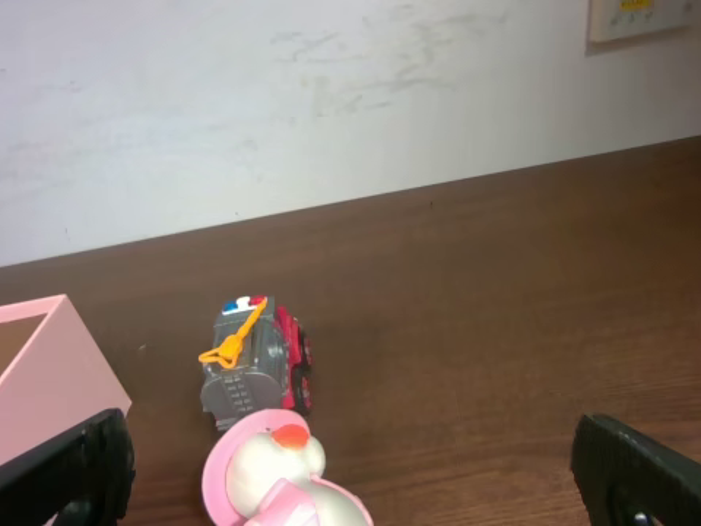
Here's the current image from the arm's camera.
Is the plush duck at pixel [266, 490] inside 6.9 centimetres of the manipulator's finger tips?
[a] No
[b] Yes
a
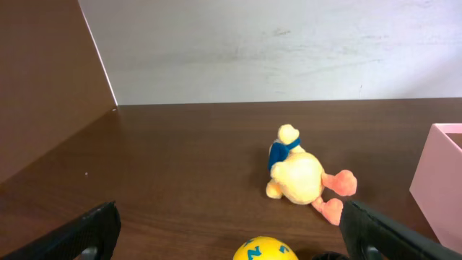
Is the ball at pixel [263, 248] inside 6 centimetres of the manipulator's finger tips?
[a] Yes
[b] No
b
